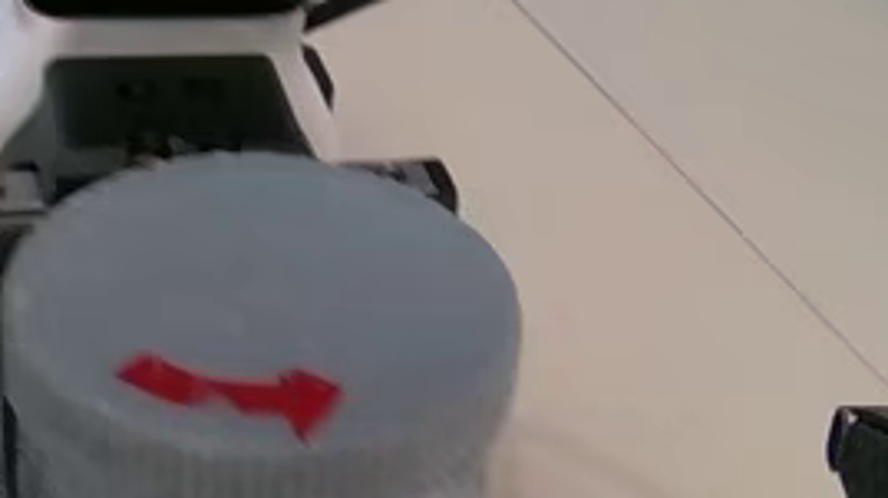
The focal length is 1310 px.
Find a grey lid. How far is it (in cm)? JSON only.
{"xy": [249, 341], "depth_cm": 10.2}
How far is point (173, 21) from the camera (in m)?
0.17
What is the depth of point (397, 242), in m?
0.11
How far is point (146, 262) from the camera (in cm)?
10.9
